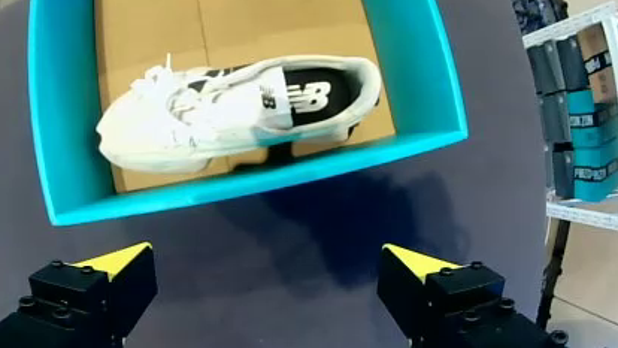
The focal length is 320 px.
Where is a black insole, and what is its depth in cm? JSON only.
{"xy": [318, 90], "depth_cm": 31.9}
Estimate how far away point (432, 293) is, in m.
0.070
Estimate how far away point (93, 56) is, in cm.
34.4
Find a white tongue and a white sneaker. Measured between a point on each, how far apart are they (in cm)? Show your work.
White tongue: at (253, 103), depth ≈ 26.1 cm
White sneaker: at (179, 120), depth ≈ 27.3 cm
Gap across the image ≈ 6.7 cm
Depth gap = 27.3 - 26.1 = 1.2 cm
Total distance = √(gap across the image² + depth gap²) = √(6.7² + 1.2²) = 6.8 cm
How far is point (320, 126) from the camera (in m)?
0.277
